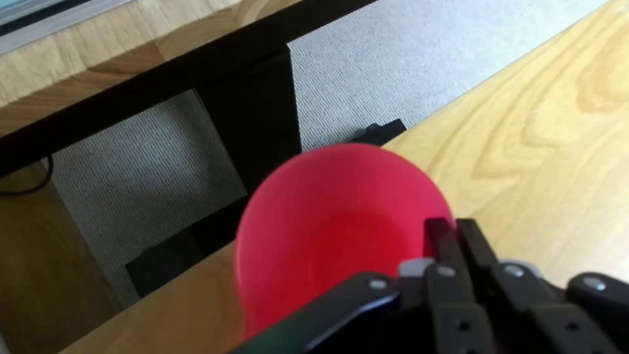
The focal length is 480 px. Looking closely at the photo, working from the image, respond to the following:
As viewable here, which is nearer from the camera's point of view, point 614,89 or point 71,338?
point 614,89

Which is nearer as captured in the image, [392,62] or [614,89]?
[614,89]

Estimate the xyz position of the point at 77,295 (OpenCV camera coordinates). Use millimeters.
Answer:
(-490, 249, 1051)

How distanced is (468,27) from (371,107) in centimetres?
34.6

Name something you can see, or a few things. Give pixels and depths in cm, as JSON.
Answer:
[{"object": "pink cup", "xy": [337, 208], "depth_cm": 19.0}]

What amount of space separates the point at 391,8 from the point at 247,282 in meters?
1.217

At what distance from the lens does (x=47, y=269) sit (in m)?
1.073

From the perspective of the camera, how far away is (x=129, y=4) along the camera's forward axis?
0.372 m

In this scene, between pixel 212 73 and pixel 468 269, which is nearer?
pixel 468 269

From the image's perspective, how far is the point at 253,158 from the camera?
26.52 inches

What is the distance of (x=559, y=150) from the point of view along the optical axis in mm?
294

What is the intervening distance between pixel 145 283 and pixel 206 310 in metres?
0.727

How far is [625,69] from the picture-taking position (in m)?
0.312

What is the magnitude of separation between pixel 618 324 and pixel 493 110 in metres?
0.221

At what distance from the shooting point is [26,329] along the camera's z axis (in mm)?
1034

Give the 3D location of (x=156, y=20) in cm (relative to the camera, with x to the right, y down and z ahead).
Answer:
(-11.3, -11.2, 36.9)

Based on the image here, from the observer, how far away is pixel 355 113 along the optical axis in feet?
3.884

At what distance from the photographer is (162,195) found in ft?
3.645
